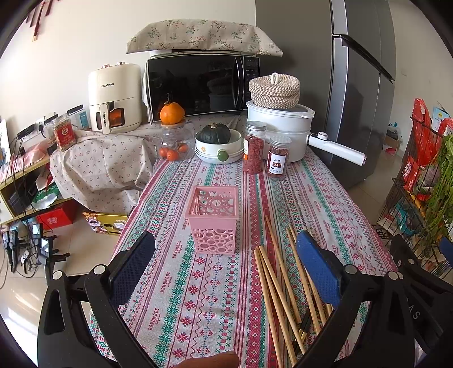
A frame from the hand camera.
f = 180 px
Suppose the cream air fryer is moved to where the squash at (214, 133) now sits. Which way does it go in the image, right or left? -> Right.
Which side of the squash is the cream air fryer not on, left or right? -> Right.
